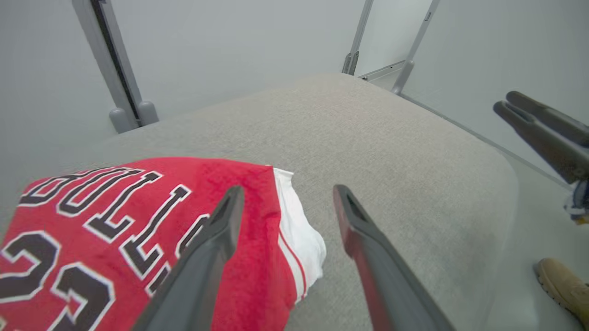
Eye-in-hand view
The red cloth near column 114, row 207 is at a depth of 6.2 inches.
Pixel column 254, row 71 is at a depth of 31.8 inches.
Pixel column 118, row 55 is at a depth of 20.2 inches.
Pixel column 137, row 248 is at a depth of 5.9 inches.
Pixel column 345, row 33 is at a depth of 40.2 inches.
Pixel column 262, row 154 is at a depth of 12.5 inches.
